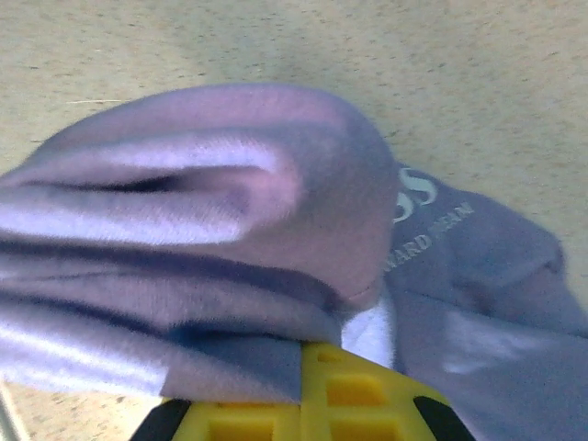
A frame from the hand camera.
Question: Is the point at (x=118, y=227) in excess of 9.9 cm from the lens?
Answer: no

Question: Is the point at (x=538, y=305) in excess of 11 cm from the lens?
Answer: yes

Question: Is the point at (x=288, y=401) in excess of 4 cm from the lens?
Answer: yes

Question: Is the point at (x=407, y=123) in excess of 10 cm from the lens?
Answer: yes

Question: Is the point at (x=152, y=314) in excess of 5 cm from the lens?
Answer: yes

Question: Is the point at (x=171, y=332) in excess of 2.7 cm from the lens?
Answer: yes

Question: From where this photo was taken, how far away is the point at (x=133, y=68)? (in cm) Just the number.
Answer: 32.7

